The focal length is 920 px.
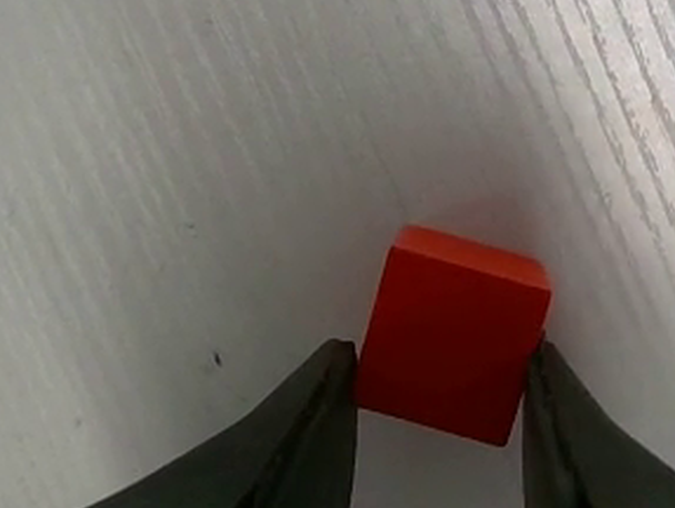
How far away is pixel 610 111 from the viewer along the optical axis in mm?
149

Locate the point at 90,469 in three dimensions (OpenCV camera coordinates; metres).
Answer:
(-0.044, 0.039, 0.175)

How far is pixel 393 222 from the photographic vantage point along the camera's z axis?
0.520 ft

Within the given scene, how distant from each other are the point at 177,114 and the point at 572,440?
9.4 cm

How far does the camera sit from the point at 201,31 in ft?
0.52

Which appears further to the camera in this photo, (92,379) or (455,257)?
(92,379)

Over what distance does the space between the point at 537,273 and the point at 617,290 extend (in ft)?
0.07

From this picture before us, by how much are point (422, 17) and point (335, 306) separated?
0.168 ft

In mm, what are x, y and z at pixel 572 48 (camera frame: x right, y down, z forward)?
(39, -34, 149)

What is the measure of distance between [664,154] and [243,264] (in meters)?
0.07

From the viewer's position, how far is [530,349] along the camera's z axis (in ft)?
0.44

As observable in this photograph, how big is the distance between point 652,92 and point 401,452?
0.250ft

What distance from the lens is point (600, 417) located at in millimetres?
107

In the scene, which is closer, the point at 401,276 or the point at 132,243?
the point at 401,276

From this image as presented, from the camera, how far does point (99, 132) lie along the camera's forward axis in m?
0.17

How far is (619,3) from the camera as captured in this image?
0.15m

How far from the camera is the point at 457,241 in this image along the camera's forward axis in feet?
0.49

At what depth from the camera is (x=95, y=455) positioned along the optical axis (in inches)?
6.86

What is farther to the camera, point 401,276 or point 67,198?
point 67,198

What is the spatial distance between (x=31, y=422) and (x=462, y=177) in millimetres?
89

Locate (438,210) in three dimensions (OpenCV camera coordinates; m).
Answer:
(0.017, -0.007, 0.157)
